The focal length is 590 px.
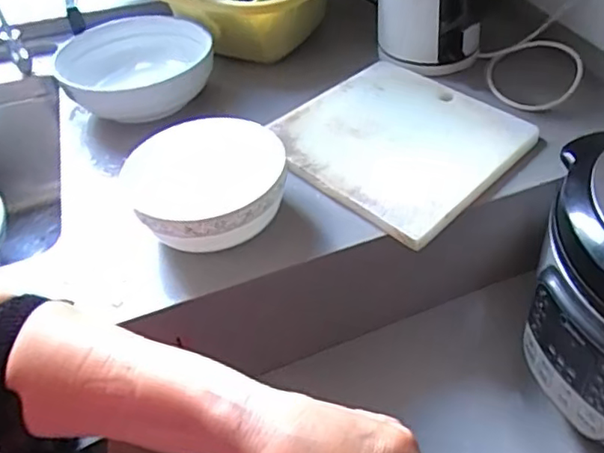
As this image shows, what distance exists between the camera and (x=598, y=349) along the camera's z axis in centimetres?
44.2

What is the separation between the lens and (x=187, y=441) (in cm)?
34.1

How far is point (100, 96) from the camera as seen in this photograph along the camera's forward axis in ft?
2.382

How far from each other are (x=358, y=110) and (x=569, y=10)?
352 millimetres

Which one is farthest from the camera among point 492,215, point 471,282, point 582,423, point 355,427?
point 471,282

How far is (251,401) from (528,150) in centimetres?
45.4

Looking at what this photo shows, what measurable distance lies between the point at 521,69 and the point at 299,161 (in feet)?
1.114

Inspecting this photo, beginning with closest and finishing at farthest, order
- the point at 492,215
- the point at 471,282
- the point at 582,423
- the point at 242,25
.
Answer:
the point at 582,423 < the point at 492,215 < the point at 471,282 < the point at 242,25

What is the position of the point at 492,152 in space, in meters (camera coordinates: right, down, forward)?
(0.209, -0.080, 0.623)

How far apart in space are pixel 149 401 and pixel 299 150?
1.238ft

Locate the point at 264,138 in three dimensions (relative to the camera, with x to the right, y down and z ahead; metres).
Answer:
(-0.036, -0.093, 0.624)

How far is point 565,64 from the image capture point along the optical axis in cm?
71.8

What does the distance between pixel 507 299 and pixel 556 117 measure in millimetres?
239

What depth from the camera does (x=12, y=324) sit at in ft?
1.230

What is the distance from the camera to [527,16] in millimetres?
847

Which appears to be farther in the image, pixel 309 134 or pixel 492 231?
pixel 309 134

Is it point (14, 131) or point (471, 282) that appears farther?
point (14, 131)

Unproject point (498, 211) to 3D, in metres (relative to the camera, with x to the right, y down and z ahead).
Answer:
(0.210, -0.015, 0.611)

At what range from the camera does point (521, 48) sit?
0.769 meters

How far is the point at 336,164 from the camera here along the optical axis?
64.4 cm

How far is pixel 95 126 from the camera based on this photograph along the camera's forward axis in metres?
0.765

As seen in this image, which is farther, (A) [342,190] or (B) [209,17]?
(B) [209,17]

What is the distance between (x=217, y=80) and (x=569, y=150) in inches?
19.66
